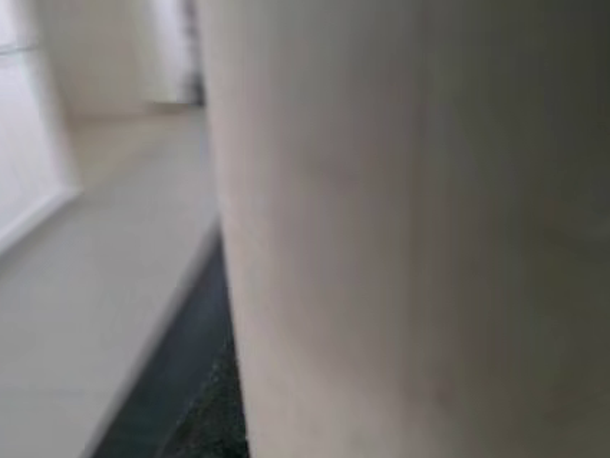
Operator: What distance is there between pixel (x=286, y=310) and the leg at pixel (x=504, y=249)? (Unit: centimeters) Digits only.
Robot: 2.2
Operator: How much distance separates the camera from the leg at pixel (x=504, y=249)? (Unit: centimeters) Digits only.
Robot: 4.6
Operator: i need the depth for pixel (x=286, y=310)
(Unit: centimeters) Digits only.
Robot: 5.6
Operator: What is the distance between the camera and pixel (x=437, y=141)? (Unit: centimeters) Digits only.
Robot: 4.6
